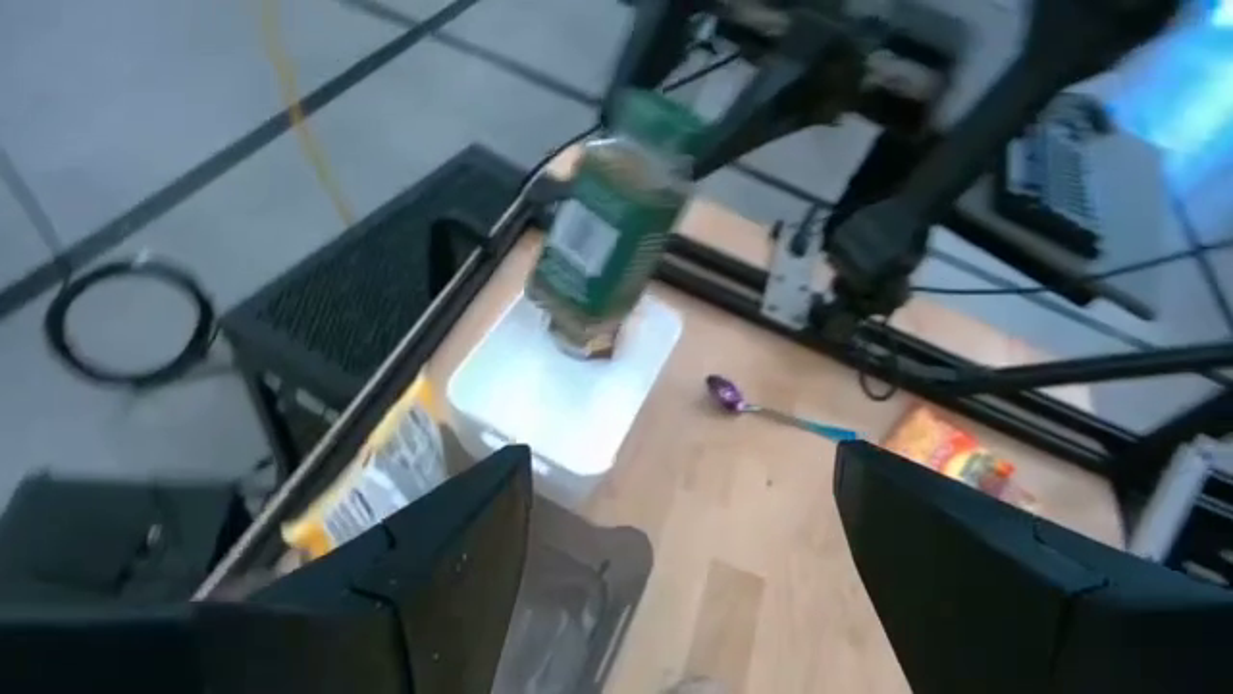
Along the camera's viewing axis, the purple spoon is 61.1cm out.
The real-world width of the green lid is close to 2.0cm.
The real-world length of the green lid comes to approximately 3.7cm.
